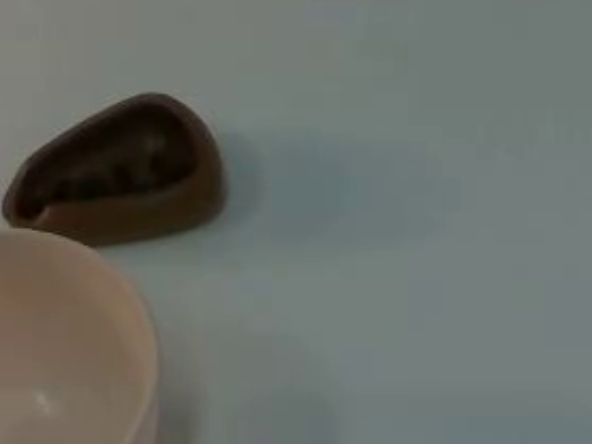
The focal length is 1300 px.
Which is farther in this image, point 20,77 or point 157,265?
point 20,77

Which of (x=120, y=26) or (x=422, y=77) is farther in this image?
(x=120, y=26)

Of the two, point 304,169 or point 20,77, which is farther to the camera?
point 20,77

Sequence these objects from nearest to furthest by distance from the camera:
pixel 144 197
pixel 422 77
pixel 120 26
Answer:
pixel 144 197
pixel 422 77
pixel 120 26

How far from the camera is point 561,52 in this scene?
0.627 metres

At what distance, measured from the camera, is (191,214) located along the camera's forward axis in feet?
1.855

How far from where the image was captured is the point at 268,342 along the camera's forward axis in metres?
0.519

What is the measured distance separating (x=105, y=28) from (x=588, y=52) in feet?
0.804

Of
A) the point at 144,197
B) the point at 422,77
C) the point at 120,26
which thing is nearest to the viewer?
the point at 144,197

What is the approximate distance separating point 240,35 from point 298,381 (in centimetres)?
23.1

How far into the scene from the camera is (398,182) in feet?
1.889

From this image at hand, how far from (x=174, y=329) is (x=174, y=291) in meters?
0.022

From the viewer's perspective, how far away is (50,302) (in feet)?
1.602

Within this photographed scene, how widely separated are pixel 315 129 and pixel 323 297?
0.352ft

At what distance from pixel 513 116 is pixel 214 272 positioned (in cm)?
15.8

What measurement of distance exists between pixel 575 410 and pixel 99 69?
0.314 meters

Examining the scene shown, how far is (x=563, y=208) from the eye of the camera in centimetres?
55.0

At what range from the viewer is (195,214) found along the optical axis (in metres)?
0.566

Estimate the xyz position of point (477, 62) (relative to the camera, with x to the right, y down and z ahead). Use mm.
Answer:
(87, -76, 630)

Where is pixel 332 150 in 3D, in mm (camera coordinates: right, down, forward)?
(17, -33, 599)

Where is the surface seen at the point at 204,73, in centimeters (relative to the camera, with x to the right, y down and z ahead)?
(-4.4, -7.2, 65.3)

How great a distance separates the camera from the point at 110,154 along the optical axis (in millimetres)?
583

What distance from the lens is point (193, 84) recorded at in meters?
0.648
